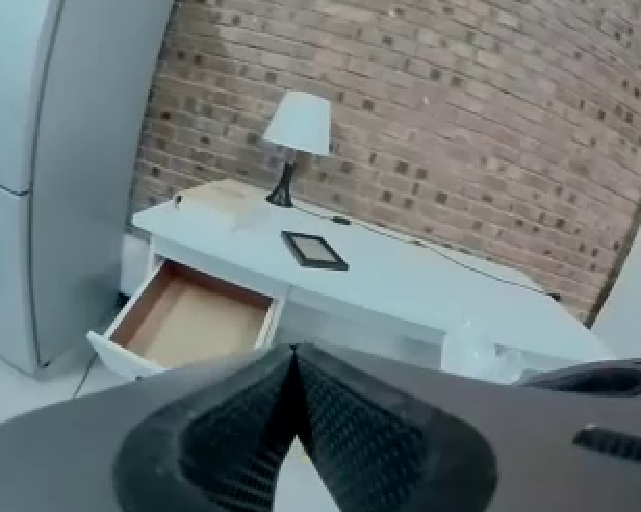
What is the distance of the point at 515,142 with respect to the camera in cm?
105.1

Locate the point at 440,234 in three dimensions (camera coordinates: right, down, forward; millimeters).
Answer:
(462, -76, 1190)

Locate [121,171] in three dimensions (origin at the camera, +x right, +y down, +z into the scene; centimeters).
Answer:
(-73.2, -29.3, 99.0)

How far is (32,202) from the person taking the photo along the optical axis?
2.026 feet

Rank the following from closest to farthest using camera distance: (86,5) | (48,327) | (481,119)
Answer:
(86,5), (48,327), (481,119)

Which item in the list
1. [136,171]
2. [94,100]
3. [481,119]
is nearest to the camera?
[94,100]

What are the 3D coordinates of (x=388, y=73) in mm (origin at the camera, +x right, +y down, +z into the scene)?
(250, -627, 975)

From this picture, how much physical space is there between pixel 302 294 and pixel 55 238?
76.4cm

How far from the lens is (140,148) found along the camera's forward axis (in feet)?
3.585

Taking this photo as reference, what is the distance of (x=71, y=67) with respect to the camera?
1.826 feet

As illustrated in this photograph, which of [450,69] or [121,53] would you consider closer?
[121,53]

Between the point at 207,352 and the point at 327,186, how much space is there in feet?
2.332

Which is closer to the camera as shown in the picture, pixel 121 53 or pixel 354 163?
pixel 121 53

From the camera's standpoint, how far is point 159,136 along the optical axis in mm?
1073

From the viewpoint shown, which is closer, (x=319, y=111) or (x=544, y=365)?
(x=544, y=365)

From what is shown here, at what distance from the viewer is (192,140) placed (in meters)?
1.078

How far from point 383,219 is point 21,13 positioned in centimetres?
126.7

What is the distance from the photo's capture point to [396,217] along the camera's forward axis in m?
1.169

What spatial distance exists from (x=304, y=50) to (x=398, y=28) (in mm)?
346

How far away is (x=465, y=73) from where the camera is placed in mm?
966

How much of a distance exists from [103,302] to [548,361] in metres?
1.526

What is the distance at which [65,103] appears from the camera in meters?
0.595

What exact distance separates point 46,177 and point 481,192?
1429 mm
